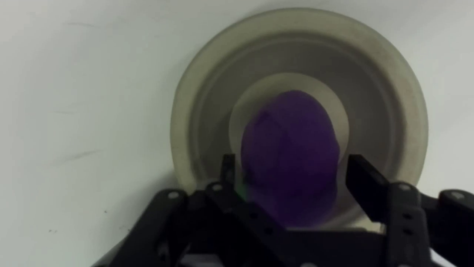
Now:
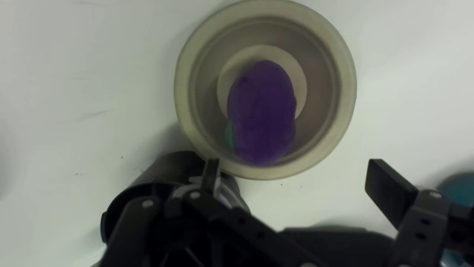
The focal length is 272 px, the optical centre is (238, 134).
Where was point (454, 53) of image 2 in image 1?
out of view
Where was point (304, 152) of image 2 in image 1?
[349, 220]
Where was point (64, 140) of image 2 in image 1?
[37, 188]
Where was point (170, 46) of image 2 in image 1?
[172, 73]
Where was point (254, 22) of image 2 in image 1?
[279, 41]
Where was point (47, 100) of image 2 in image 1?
[22, 138]
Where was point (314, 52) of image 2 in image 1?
[362, 80]
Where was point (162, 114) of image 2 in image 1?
[158, 159]
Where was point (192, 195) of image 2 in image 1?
on the gripper
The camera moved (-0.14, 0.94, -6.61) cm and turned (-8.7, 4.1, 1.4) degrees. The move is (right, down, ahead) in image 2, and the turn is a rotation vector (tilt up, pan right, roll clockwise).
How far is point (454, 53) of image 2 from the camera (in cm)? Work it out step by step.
In image 1: out of view, so can't triangulate
Depth ≈ 24.9 cm
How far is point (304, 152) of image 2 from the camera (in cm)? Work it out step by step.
In image 1: (349, 220)
Lens distortion: small
With the camera's turn undone = (349, 220) rotated by (8.7, -4.1, -1.4) degrees = (325, 172)
Disparity in x = 325 - 304 = 21 px
Pixels from centre = 325 - 238 = 87 px
Depth = (focal length · move right - pixels from centre · move ahead) / disparity = (272 · (-0.14) - 87 · (-6.61)) / 21 = (-38.08 - (-575.07)) / 21 = 536.99 / 21 = 25.6 cm
